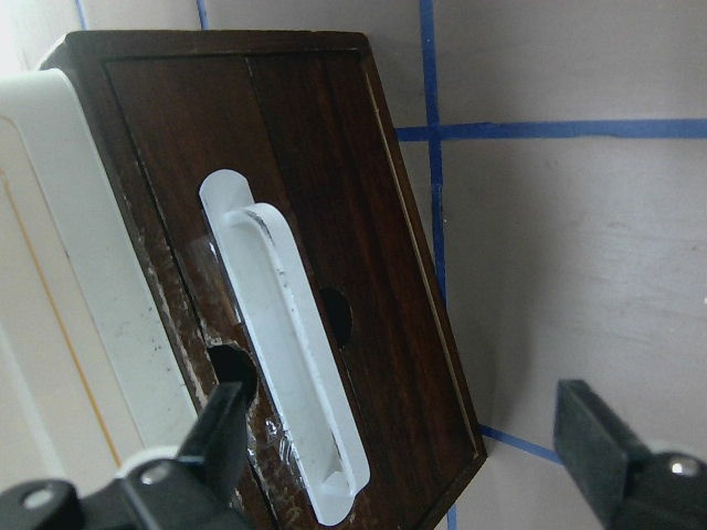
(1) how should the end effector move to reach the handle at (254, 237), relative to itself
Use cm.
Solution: left: 6.8; up: 3.0; forward: 10.6
